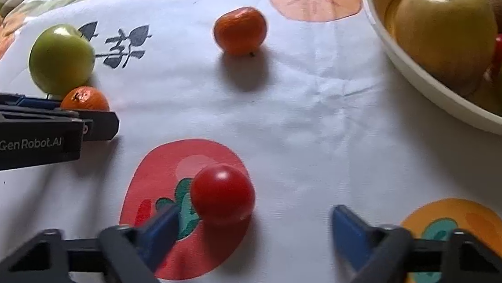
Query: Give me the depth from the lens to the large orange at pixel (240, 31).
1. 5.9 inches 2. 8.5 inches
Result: 2
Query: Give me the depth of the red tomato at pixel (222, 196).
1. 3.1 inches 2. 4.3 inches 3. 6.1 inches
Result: 3
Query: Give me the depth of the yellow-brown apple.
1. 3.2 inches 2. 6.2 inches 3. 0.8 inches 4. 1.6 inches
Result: 2
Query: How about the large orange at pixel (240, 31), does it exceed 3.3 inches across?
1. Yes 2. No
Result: 2
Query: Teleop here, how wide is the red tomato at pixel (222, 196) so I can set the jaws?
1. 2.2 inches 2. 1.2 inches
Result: 2
